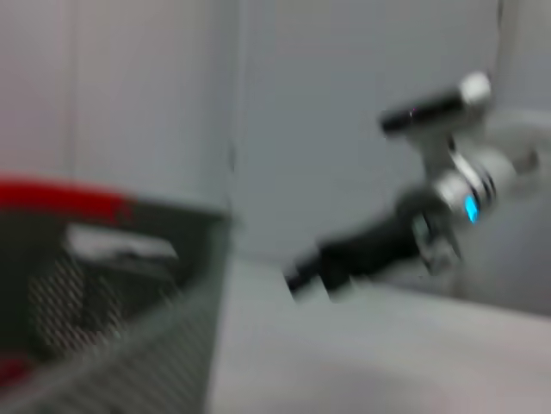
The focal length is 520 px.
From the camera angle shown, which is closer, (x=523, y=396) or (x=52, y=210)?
(x=52, y=210)

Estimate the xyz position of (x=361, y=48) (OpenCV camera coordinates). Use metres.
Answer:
(0.143, -0.254, 0.829)

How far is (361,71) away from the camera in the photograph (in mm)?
835

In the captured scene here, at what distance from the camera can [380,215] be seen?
86.7cm

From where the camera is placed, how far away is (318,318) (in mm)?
698

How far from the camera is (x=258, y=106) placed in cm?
89.2

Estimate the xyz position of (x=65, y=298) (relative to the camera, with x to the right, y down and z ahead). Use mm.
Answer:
(-182, 78, 468)

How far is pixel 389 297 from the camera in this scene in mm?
800

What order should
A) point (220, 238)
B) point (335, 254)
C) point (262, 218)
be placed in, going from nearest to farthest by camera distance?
point (220, 238)
point (335, 254)
point (262, 218)

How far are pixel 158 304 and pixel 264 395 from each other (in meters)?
0.145

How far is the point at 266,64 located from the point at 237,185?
8.34 inches

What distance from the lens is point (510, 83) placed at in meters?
0.784

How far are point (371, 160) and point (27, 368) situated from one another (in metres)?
0.582

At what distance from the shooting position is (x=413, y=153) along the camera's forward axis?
2.740 ft

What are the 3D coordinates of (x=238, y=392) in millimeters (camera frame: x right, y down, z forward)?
(-31, 174, 503)

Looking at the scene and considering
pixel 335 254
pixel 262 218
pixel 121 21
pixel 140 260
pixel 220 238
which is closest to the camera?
pixel 220 238

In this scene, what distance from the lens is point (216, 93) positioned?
0.822 m

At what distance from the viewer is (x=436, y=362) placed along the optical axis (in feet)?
1.972

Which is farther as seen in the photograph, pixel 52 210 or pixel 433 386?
pixel 433 386

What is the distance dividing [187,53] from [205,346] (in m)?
0.486

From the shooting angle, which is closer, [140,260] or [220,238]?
[220,238]

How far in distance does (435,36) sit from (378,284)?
396 mm

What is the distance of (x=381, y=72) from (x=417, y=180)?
0.592 feet
